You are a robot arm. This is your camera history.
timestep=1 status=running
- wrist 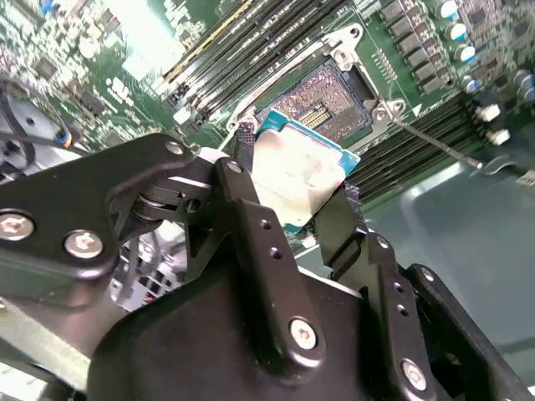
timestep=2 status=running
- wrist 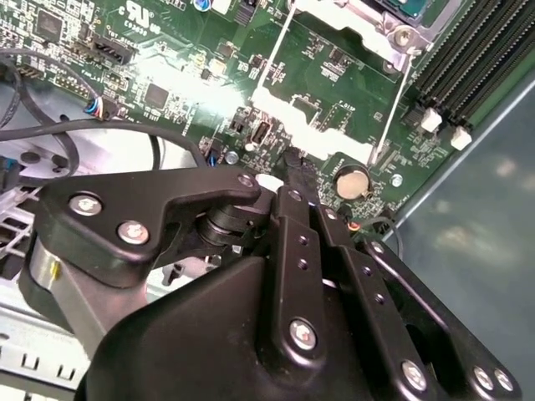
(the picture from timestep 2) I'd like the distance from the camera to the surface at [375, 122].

18.3 cm.

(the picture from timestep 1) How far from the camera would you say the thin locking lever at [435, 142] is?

22.5 cm.

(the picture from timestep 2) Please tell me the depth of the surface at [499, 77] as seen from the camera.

16.5 cm.

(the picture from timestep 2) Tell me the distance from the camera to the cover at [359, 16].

15.0 cm.

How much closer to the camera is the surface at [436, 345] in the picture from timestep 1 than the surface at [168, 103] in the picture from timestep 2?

8.4 cm.

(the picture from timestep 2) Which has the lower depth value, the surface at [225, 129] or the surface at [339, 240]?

The surface at [339, 240].

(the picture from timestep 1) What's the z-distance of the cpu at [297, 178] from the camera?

14.5 cm.

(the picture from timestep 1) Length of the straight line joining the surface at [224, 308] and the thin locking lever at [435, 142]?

20.9 cm.

